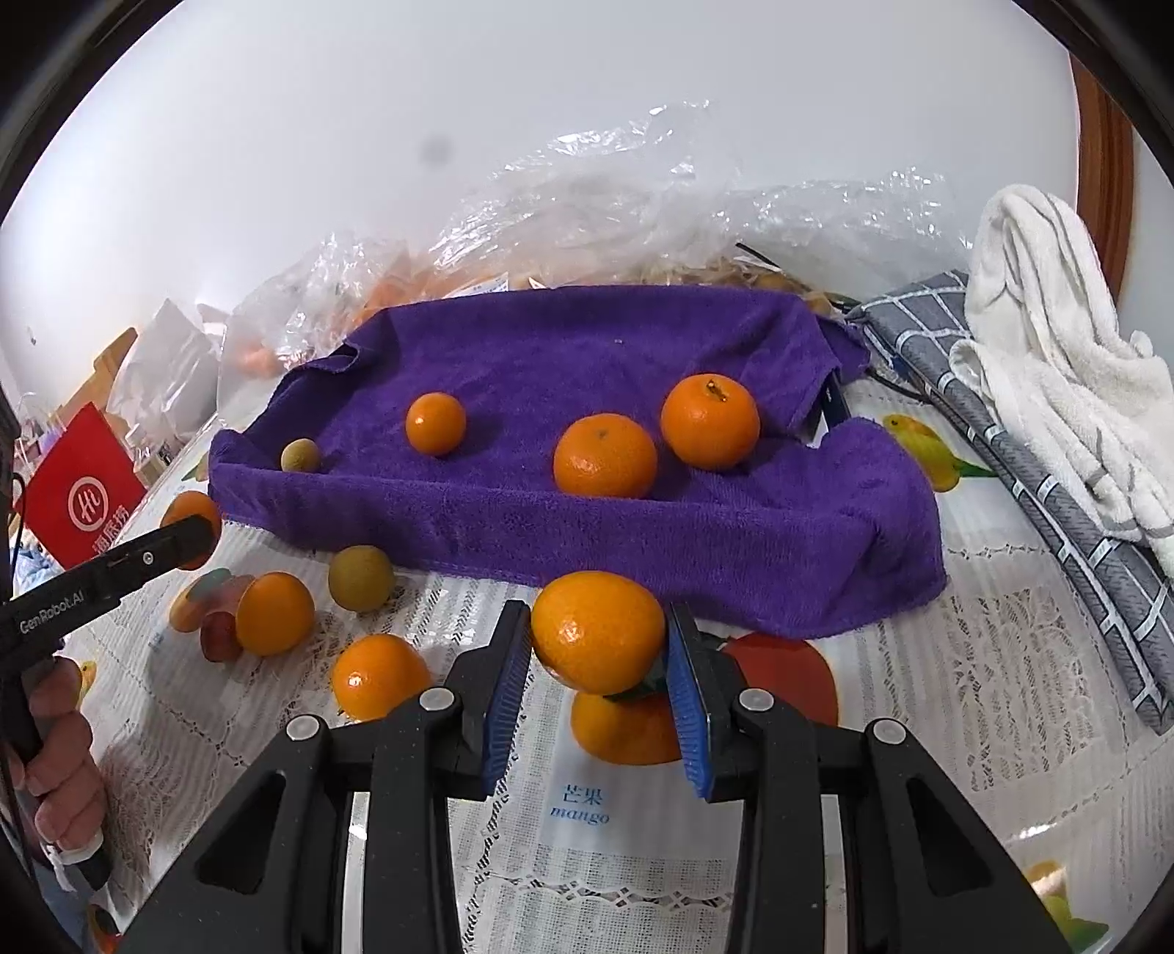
<question>Looking at the frame, which way is the purple towel seen at x=808, y=541 from the grey checked cloth seen at x=910, y=326, up or down? Return JSON.</question>
<answer>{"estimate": "down"}</answer>
<question>Where the small orange seen at x=711, y=425 currently is, that's where the grey checked cloth seen at x=910, y=326 should go; what's the move in the camera's left/right, up/down and forward/back directions? Give it in millimetres. Count right and up and forward as positive. Return JSON.</question>
<answer>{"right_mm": -153, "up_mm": -80, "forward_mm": -48}</answer>
<question>From the camera's point of view, does the grey checked cloth seen at x=910, y=326 need to move closer or farther to get to the purple towel seen at x=808, y=541? Return JSON.</question>
<answer>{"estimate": "closer"}</answer>
<question>Does the small orange seen at x=711, y=425 stay within the width that fits between gripper fingers opened to 20 millimeters? Return JSON.</question>
<answer>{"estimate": false}</answer>
<question>Is it left or right that the purple towel seen at x=808, y=541 needs to move in order to be horizontally centred in the image? Return JSON.</question>
<answer>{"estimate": "left"}</answer>
